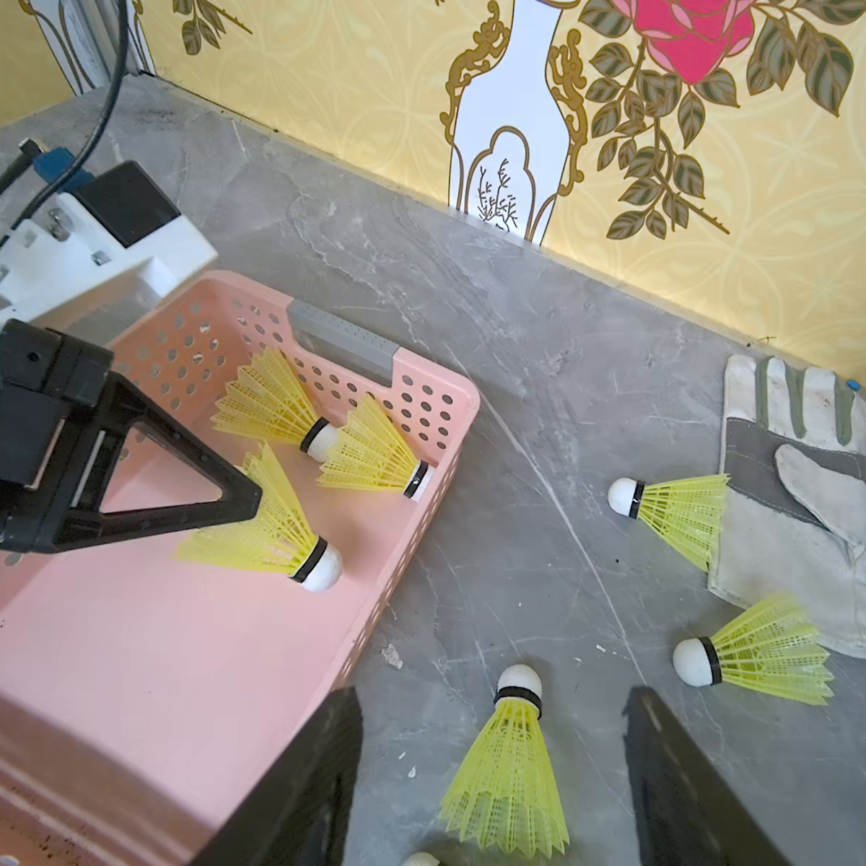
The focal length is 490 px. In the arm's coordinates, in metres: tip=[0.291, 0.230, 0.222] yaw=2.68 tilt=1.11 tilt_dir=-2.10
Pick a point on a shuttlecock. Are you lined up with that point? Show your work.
Shuttlecock: pixel (764, 654)
Going straight down, the gripper lands at: (433, 787)
Error right in the image ≈ 0.192 m
Error up in the image ≈ 0.064 m
Image right, in the arm's axes = (cos(yaw), sin(yaw)) = (cos(2.68), sin(2.68)) = (-0.895, 0.445)
Image up, in the arm's axes = (-sin(yaw), cos(yaw)) = (-0.445, -0.895)
Move = error right * image right + error up * image up = 0.192 * (-0.895, 0.445) + 0.064 * (-0.445, -0.895) = (-0.200, 0.028) m
Target = tip + move = (0.291, 0.230) + (-0.200, 0.028) = (0.091, 0.258) m
Distance to move = sqrt((-0.200)^2 + 0.028^2) = 0.202 m
Lined up (within 0.02 m)? 0.202 >= 0.02, so no
